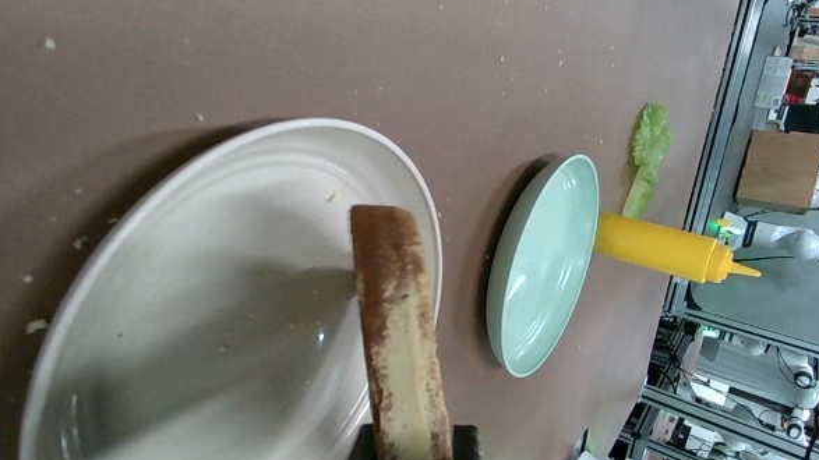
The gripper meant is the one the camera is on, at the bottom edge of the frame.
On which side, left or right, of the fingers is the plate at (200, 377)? Left
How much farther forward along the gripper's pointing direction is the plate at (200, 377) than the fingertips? 4.2 centimetres
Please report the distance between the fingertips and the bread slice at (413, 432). 2.6 centimetres
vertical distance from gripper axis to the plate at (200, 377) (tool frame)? 1.1 centimetres up
